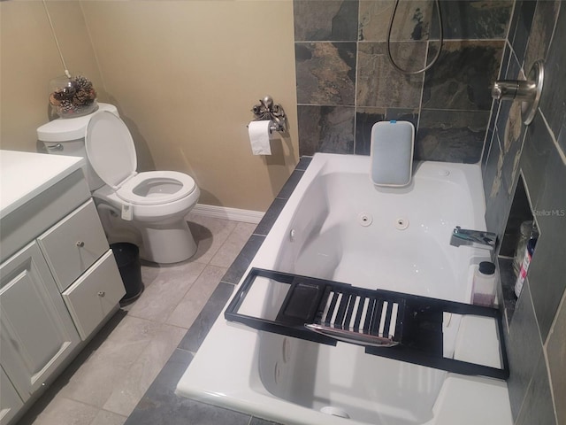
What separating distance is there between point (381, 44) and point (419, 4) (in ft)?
0.68

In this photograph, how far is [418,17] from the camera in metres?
1.65

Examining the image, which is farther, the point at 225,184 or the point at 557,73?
the point at 225,184

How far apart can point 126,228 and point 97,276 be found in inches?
27.3

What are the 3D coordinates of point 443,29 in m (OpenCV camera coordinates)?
(0.65, -0.74, 1.64)

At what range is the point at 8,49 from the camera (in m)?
1.79

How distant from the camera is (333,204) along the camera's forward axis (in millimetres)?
2041

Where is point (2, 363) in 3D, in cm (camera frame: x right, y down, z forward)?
(-93, 50, 134)

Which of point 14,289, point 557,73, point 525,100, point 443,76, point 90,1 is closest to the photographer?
point 557,73

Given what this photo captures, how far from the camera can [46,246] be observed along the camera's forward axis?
4.76 ft

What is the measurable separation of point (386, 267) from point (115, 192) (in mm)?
1392

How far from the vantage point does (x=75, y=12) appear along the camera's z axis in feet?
6.88

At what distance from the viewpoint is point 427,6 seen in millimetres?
1620

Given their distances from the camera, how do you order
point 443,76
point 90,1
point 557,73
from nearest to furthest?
point 557,73
point 443,76
point 90,1

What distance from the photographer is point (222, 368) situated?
103 cm

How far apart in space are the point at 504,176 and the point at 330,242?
0.84 meters

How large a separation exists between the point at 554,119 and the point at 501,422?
65 centimetres

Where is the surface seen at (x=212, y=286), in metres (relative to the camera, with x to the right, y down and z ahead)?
(-0.37, 0.39, 2.12)

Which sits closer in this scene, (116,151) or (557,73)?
(557,73)

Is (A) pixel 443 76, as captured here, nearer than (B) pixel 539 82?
No

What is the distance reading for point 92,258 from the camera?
1.69 meters

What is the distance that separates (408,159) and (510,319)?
3.23 ft

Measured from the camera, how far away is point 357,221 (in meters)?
2.00
